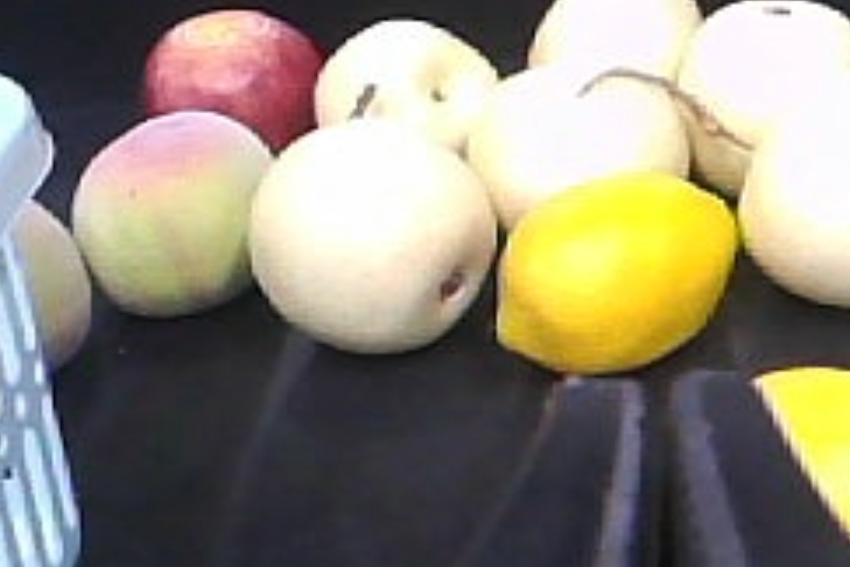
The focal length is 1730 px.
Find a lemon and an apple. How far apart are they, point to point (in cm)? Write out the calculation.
Lemon: pixel (617, 267), depth ≈ 57.1 cm
Apple: pixel (376, 218), depth ≈ 59.3 cm
Gap across the image ≈ 8.4 cm
Depth gap = 59.3 − 57.1 = 2.2 cm
Straight-line distance = √(gap across the image² + depth gap²) = √(8.4² + 2.2²) = 8.7 cm
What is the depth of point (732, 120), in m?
0.651
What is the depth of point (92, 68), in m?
0.847
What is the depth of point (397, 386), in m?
0.610
